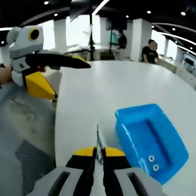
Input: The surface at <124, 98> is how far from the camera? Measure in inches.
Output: Approx. 11.5 inches.
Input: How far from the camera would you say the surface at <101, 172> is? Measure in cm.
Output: Approx. 11.5 centimetres.
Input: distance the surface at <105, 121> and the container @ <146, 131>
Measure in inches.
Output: Approx. 4.3 inches.
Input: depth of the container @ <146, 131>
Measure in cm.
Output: Approx. 18.1 centimetres.
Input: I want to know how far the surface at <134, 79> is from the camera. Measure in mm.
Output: Approx. 429 millimetres.
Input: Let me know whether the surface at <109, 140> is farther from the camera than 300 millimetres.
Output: Nope.
